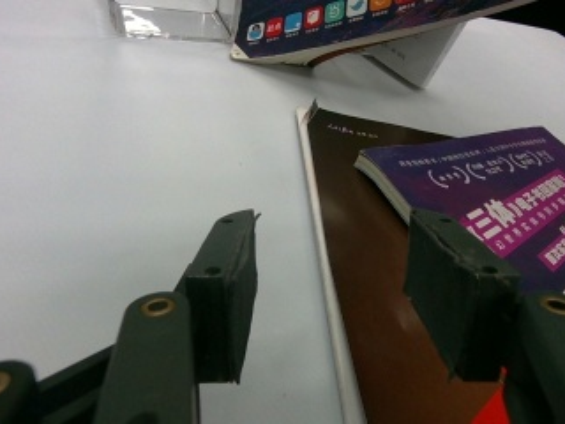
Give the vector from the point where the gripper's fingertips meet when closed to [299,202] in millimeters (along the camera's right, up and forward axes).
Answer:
(-7, 12, 72)

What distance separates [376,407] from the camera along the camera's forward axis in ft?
0.400

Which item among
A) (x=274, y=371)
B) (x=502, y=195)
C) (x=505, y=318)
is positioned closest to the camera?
(x=505, y=318)

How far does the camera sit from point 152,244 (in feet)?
0.493

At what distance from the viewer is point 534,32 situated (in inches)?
22.37

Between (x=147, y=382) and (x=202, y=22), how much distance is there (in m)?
0.296

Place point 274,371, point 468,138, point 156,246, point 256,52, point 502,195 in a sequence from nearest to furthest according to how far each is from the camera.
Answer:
1. point 274,371
2. point 156,246
3. point 502,195
4. point 468,138
5. point 256,52

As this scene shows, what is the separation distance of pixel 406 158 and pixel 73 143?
0.546 ft

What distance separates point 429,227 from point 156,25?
0.847ft

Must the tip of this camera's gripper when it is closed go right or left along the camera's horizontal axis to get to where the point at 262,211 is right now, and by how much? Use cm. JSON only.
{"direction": "left", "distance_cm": 2.4}

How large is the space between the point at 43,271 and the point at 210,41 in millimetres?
206

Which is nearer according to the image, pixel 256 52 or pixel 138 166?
pixel 138 166

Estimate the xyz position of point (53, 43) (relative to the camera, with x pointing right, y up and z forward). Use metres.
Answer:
(-0.134, 0.099, 0.230)

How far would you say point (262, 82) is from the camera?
257mm

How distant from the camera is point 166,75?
0.235 metres

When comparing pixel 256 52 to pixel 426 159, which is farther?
pixel 256 52

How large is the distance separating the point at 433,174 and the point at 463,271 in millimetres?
145

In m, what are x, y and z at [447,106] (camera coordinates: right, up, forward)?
(0.132, 0.084, 0.298)

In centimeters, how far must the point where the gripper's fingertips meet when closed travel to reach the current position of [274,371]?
5.1

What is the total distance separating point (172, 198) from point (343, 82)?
17.5 cm

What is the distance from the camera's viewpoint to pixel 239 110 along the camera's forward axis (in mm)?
227

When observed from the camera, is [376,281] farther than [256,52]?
No

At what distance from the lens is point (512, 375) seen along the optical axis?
0.068 metres

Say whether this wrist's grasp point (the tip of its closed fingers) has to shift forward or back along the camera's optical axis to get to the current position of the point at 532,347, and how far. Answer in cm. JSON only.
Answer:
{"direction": "back", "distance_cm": 5.3}

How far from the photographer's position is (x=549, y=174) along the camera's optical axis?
0.787 ft

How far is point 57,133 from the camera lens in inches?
7.09

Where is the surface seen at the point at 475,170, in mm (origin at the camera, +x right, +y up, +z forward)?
(115, 25, 221)
